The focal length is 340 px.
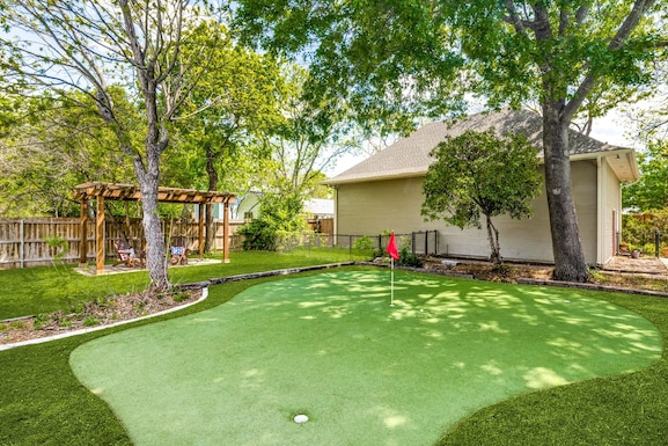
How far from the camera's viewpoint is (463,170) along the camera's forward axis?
28.4 ft

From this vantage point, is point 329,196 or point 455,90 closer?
point 455,90

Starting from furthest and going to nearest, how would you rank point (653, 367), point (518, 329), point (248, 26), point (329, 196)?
point (329, 196) → point (248, 26) → point (518, 329) → point (653, 367)

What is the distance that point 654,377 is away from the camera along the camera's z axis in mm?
3110

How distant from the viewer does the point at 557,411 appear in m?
2.58

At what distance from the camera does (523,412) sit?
8.44ft

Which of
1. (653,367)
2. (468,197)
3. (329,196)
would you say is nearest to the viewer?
(653,367)

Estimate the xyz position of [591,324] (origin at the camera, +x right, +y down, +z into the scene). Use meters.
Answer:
(3.61, 1.43, 4.73)

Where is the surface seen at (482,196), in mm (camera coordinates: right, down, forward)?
(3776, -680, 8656)

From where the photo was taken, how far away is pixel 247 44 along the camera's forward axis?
23.5ft

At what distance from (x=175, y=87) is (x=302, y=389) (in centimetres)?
665

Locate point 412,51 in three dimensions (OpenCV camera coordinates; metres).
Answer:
(1.54, -3.34, 6.68)

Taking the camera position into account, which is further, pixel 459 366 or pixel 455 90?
pixel 455 90

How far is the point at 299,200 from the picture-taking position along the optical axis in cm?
1711

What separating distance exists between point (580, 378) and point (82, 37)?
8807 millimetres

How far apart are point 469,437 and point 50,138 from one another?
14367 millimetres

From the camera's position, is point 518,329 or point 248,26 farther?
point 248,26

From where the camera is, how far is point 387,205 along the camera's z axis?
14.5 meters

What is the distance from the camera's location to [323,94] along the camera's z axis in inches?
319

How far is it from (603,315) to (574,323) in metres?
0.82

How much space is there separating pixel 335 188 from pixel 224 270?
8.14 m

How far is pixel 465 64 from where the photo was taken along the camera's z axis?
824 centimetres

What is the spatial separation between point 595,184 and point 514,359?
28.8 feet
